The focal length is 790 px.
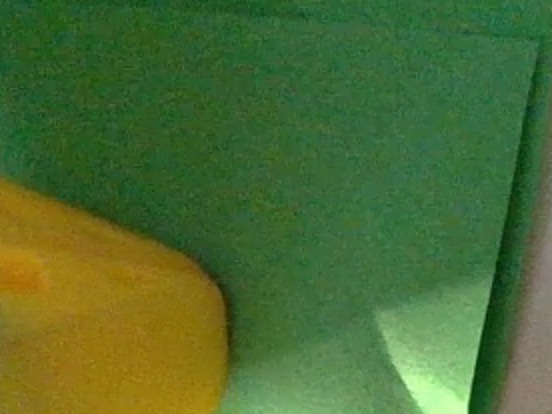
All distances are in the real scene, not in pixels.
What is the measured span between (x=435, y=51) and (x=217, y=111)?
0.027 meters

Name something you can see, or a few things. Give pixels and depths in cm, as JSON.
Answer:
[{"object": "paper", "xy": [299, 133], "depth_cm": 8.5}]

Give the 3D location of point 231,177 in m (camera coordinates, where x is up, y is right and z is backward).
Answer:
(0.003, -0.005, -0.091)

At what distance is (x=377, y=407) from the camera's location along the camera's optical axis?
0.081m

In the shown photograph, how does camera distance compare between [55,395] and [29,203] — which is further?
[29,203]

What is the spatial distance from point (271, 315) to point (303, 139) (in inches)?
0.78

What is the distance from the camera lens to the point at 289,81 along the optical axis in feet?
0.280

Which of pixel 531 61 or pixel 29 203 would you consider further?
pixel 29 203

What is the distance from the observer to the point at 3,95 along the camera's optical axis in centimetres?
11.4

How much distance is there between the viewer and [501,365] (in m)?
0.073

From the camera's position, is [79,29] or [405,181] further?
[79,29]

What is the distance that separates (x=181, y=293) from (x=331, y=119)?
2.4cm

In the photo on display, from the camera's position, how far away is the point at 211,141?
92 millimetres

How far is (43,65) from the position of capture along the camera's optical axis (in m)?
0.109

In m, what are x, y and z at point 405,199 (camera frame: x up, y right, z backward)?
(0.001, 0.013, -0.078)

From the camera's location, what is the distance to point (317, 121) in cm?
8.4

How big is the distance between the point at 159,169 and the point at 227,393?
0.028m

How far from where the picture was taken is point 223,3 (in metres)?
0.090
